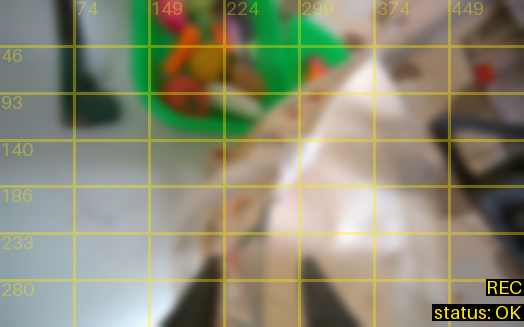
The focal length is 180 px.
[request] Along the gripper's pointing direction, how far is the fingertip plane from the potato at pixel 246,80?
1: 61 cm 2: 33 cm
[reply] 2
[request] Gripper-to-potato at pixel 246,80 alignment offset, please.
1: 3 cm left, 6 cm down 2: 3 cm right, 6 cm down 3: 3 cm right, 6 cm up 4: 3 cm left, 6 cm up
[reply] 4
